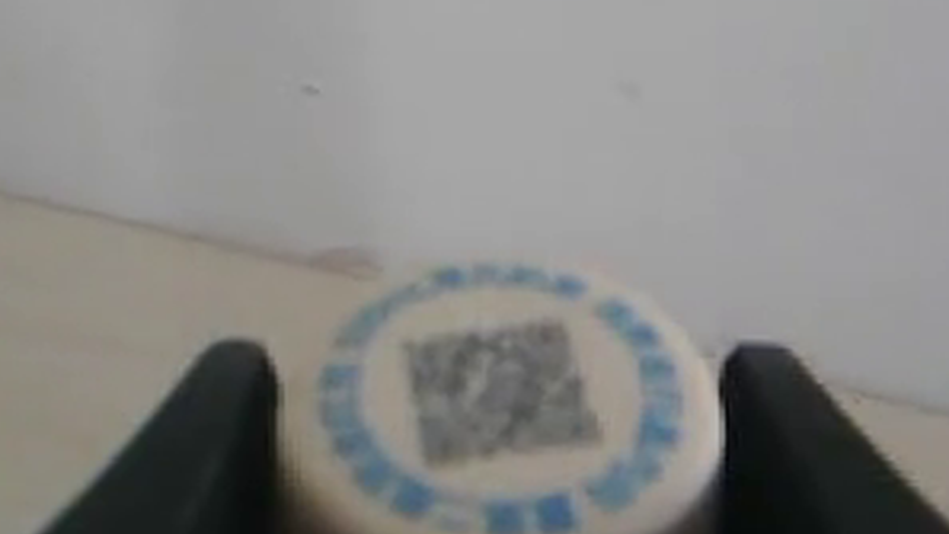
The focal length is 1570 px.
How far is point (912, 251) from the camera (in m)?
0.452
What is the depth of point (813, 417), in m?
0.104
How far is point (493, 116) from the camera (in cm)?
47.0
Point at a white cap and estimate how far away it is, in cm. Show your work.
Location: (500, 446)
Edges: (280, 513), (712, 522)
Apparent size = √((712 − 280)² + (522 − 513)²) = 432 px
Physical size ≈ 2.6 cm
Distance = focal length × physical size ÷ apparent size = 1570 × 2.6 ÷ 432 = 9.4 cm
